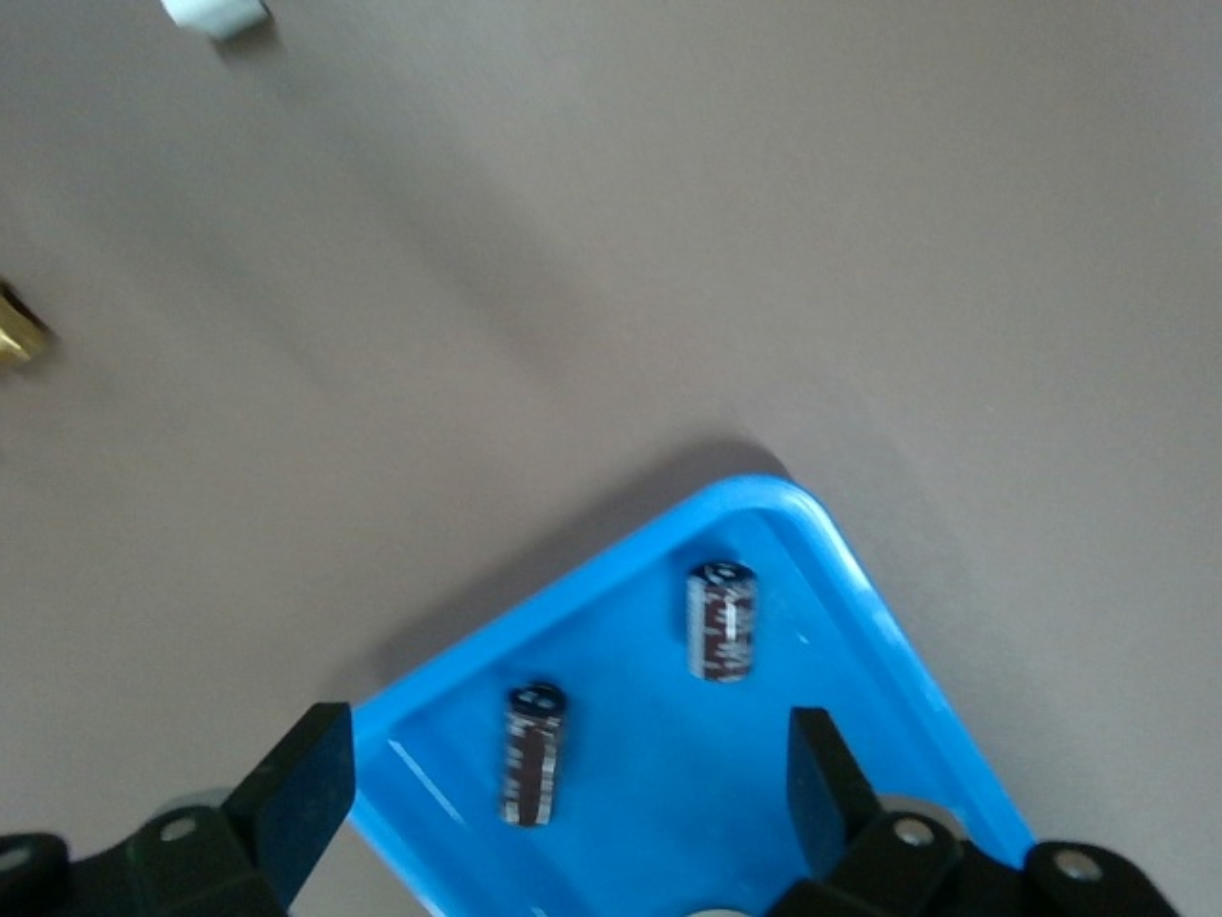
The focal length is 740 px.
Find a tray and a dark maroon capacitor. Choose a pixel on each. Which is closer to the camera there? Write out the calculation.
Tray: pixel (669, 826), depth ~ 37.7 cm
Dark maroon capacitor: pixel (718, 587), depth ~ 31.3 cm
Depths: 31.3 < 37.7
Closer: dark maroon capacitor
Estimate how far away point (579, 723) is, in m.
0.363
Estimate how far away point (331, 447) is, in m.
0.333
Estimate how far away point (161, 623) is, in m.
0.357
